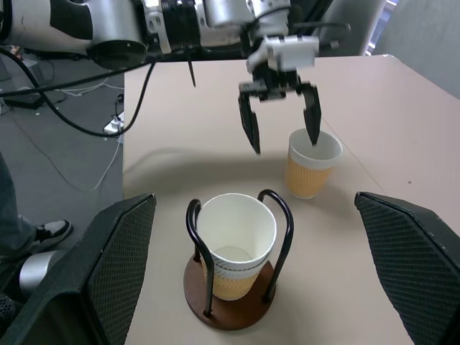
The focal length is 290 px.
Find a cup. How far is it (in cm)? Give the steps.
Position in the image: (310, 163)
Opposite edges: (288, 161), (332, 168)
Apparent size = sqrt((332 - 288)^2 + (168 - 161)^2) = 45 px
Physical size ≈ 5.9 cm
Depth = focal length * physical size / apparent size = 290 * 5.9 / 45 = 38.0 cm
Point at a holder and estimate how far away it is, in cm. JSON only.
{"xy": [238, 314], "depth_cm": 29.2}
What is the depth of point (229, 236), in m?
0.308
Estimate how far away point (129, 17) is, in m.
0.313
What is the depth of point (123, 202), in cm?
8.8
